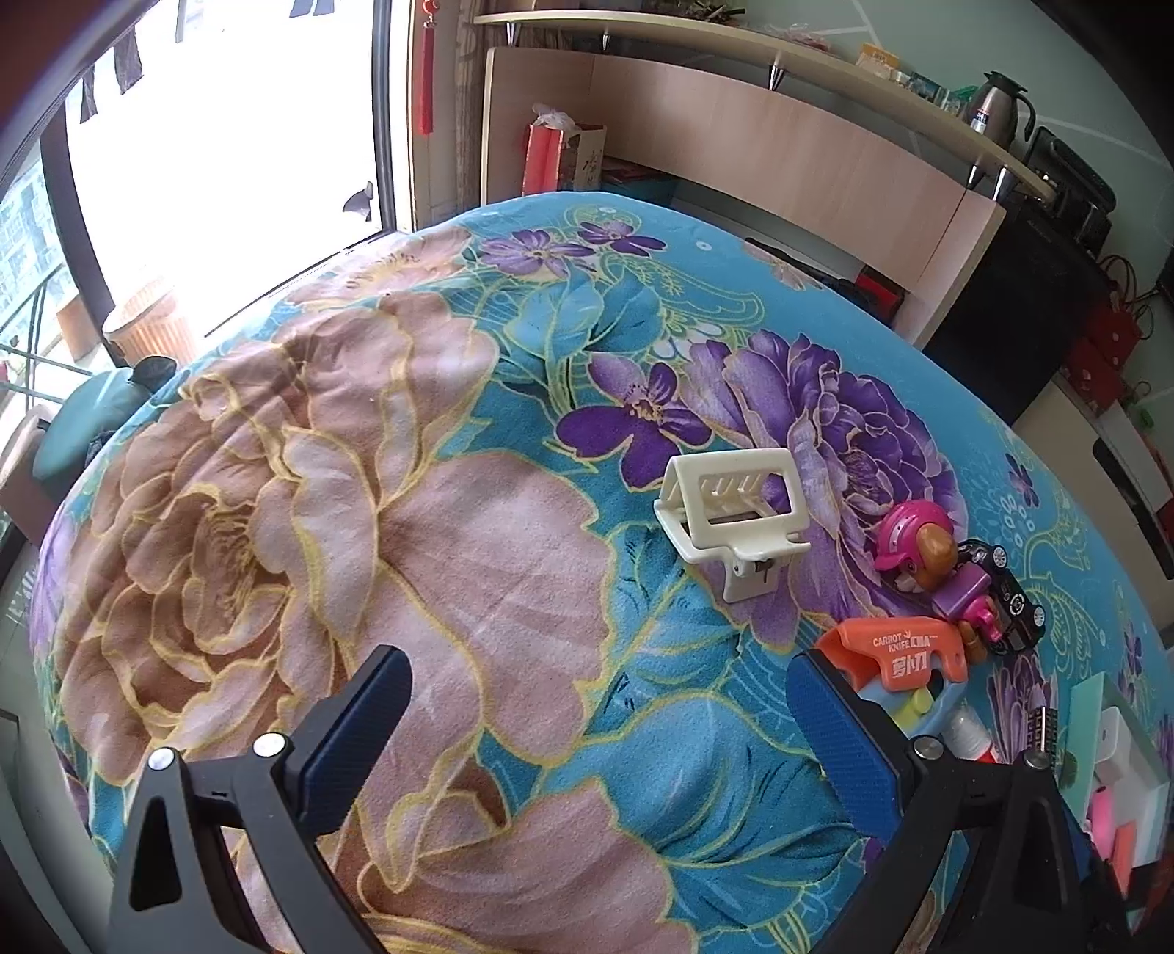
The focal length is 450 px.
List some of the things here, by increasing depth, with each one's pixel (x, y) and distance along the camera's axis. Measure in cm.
white plastic stand: [710, 505], 15.0 cm
pink toy helmet figure: [897, 531], 16.0 cm
red paper bag: [557, 159], 90.9 cm

